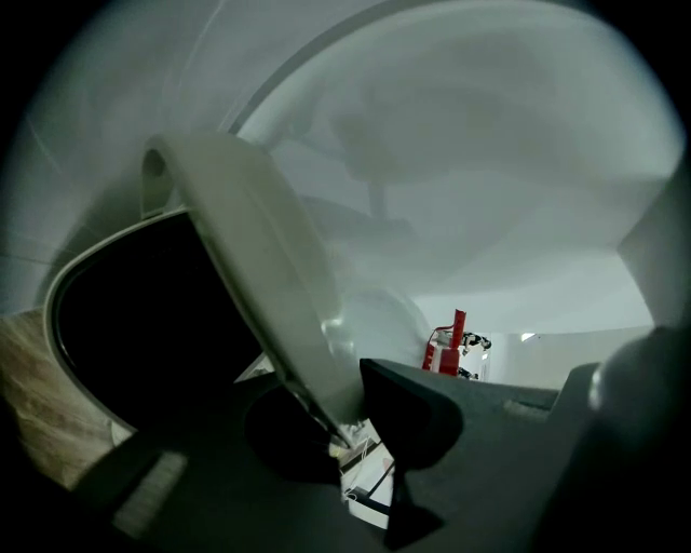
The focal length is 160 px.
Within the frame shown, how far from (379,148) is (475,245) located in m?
0.23

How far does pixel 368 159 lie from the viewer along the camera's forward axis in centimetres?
18.7

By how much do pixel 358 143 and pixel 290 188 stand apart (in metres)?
0.14

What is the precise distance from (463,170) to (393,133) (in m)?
0.10

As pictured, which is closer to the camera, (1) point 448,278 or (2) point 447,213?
(2) point 447,213

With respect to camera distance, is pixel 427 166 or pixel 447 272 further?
pixel 447 272

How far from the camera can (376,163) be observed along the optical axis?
0.623 ft

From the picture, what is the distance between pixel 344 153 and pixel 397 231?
16.0 cm

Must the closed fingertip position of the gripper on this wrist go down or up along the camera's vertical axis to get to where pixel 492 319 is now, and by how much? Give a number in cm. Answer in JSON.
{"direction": "down", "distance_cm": 10.5}

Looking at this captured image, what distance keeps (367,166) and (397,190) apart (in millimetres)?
55

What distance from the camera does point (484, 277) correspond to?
0.31 meters

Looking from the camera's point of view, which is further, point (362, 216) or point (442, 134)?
point (362, 216)

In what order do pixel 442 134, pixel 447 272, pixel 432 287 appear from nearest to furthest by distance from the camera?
pixel 442 134, pixel 447 272, pixel 432 287

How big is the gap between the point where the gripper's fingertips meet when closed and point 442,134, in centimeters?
23.4

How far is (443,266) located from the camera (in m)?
0.33

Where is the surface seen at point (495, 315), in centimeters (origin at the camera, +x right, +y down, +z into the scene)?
(50.6, 14.0, 43.7)

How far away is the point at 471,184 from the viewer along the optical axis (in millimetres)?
168

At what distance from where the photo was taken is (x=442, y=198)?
0.20m

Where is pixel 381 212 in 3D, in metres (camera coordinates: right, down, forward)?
(0.057, -0.106, 0.260)

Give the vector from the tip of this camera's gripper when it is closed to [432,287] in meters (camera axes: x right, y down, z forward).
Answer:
(0.222, -0.019, 0.300)

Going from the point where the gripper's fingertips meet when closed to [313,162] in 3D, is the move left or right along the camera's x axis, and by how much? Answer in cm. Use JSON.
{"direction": "left", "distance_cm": 5.7}

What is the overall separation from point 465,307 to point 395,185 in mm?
449

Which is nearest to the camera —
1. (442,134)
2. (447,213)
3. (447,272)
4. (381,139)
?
(442,134)

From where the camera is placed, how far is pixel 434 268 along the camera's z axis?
1.119 ft

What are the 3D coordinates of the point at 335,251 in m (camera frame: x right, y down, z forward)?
(-0.030, -0.059, 0.392)

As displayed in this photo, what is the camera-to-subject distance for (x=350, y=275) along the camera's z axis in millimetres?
478

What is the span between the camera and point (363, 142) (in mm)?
168
